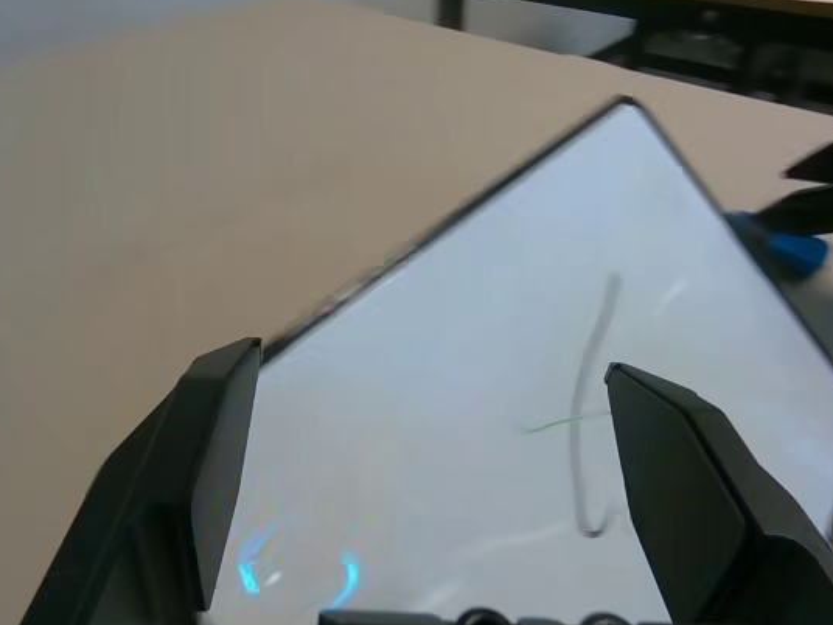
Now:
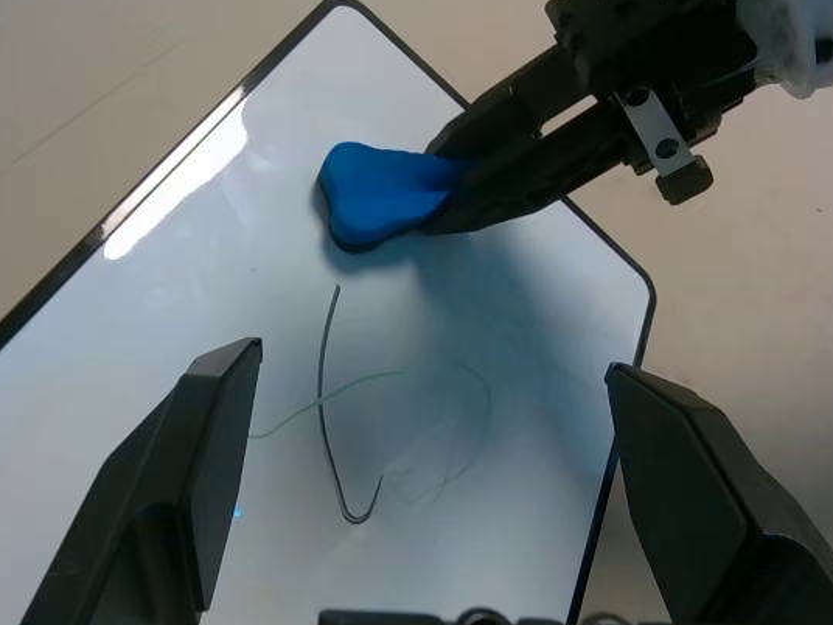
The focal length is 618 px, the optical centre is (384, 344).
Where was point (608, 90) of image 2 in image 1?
out of view
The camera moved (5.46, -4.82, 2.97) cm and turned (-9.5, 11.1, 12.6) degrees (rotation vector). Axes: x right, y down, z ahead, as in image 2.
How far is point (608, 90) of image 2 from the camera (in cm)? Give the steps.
In image 1: out of view, so can't triangulate
Depth ≈ 19.7 cm
